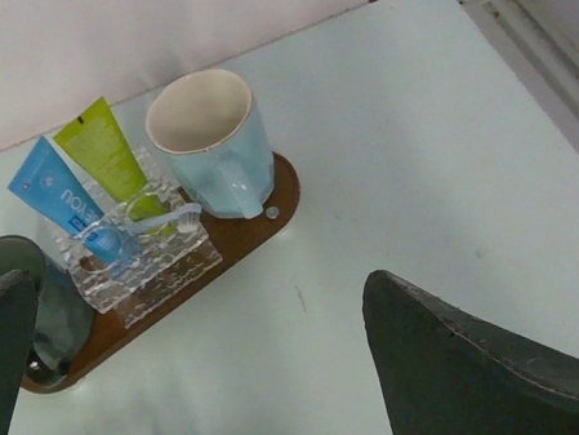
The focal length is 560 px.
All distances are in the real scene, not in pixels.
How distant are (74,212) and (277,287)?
0.17m

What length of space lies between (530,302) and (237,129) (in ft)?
0.77

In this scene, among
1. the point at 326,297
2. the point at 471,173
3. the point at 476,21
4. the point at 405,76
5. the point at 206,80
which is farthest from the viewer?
the point at 476,21

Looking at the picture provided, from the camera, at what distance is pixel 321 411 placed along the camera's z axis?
0.40 metres

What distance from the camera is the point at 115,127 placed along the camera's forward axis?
0.39 meters

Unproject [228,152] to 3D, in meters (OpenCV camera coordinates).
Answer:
(-0.044, -0.045, 0.387)

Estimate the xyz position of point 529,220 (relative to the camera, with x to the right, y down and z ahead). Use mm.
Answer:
(176, 2, 447)

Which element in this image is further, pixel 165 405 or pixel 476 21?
pixel 476 21

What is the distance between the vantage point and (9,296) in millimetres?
121

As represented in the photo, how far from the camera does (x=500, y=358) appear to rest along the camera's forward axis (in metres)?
0.09

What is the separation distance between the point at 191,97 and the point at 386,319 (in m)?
0.32

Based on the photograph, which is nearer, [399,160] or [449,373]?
[449,373]

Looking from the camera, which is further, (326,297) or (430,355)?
(326,297)

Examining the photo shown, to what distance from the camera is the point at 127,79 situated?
0.63 meters

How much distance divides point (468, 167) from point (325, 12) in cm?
26.8

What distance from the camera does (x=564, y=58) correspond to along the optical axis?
55.3 centimetres

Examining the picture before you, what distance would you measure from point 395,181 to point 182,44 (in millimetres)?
296

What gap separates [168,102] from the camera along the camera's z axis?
416 mm

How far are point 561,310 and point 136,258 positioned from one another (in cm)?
29.4

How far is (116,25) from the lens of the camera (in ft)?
1.89

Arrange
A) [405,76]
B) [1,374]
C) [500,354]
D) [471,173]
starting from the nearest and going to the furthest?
[500,354] < [1,374] < [471,173] < [405,76]

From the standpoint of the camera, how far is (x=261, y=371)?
1.395ft

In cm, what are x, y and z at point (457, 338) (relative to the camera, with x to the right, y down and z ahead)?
(2.9, 2.1, 10.3)
